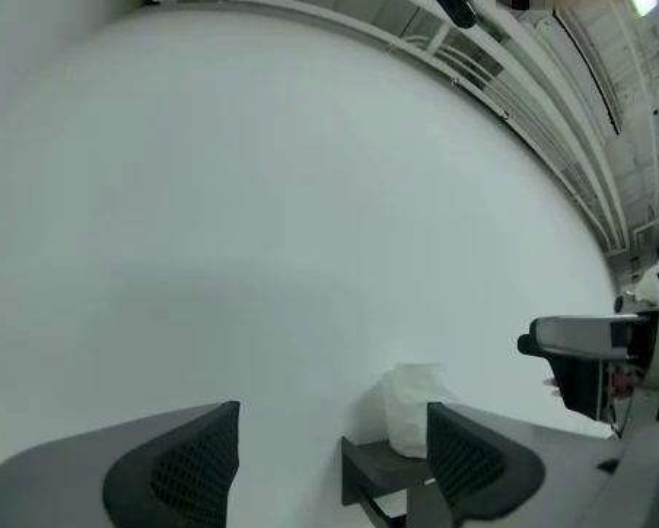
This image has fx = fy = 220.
How far into the scene is the point at [200, 137], counting from the camera? Reply in plain English. -> About 299 mm.
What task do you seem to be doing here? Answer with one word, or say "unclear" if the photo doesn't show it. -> Unclear
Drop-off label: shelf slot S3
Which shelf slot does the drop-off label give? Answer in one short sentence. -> The label gives shelf slot S3.
Please tell me the depth of the roll seen at [413, 404] as seen from the camera. Reply in plain English. -> It's 170 mm away.
Checking: how far is the point at [314, 422] from my camera right now? Reply in plain English. -> Its depth is about 194 mm.
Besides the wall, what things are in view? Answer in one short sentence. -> I can see two dark gripper fingers, a white object on a small dark ledge, part of a robotic device on the right, and pale pipes or beams overhead.
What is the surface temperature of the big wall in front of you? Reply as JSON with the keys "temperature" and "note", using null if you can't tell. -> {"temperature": null, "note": "The temperature can't be told from a photo."}
